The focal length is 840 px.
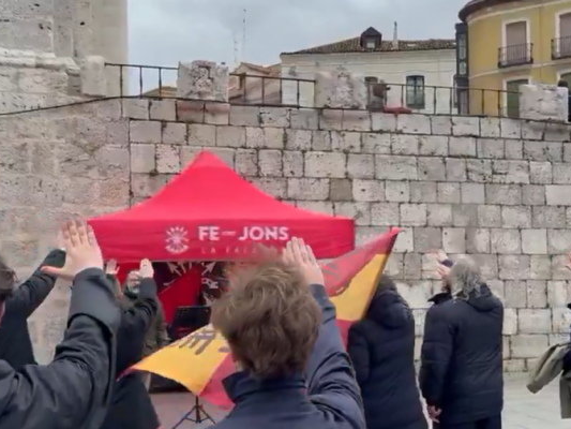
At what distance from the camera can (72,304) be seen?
7.83 ft

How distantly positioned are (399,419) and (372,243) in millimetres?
1022

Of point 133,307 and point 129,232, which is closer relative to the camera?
point 133,307

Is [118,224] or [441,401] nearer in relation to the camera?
[441,401]

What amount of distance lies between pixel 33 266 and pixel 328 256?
11.6ft

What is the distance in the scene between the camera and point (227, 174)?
7.65 m

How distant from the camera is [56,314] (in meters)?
8.79

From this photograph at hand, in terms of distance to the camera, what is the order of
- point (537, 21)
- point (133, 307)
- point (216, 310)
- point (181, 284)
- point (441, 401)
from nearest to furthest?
point (216, 310), point (133, 307), point (441, 401), point (181, 284), point (537, 21)

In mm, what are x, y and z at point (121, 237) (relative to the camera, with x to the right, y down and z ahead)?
(-1280, 180, 6565)

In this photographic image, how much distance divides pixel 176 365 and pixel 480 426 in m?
2.14

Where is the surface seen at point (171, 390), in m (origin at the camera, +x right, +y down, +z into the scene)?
(-1.27, 1.97, 9.38)

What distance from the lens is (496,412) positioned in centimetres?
531

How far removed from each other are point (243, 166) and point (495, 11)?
2646 cm

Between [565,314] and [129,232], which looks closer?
[129,232]

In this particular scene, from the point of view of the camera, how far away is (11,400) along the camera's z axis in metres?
2.02

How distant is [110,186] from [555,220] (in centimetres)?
583

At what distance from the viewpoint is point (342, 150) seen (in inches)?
399

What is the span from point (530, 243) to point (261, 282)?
367 inches

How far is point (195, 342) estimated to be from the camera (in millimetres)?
4562

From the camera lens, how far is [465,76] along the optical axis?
35587mm

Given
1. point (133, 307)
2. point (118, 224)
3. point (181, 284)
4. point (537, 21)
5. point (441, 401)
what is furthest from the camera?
point (537, 21)

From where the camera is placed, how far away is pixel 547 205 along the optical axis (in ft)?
36.2

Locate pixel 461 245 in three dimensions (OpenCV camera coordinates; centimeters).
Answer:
(222, 39, 1057)
